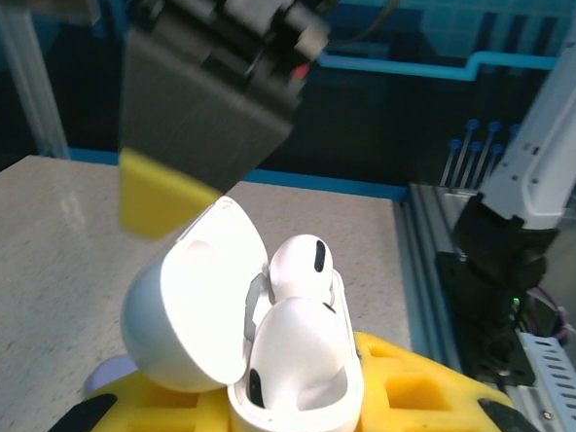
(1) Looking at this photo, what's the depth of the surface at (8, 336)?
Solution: The depth is 15.7 in.
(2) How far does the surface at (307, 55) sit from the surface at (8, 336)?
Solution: approx 17.4 in
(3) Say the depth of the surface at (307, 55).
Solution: It's 5.3 in away.
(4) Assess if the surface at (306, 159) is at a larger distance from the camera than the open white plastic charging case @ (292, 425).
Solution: yes
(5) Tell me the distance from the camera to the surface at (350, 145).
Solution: About 27.7 in from the camera.
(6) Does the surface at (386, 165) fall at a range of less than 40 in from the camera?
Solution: yes
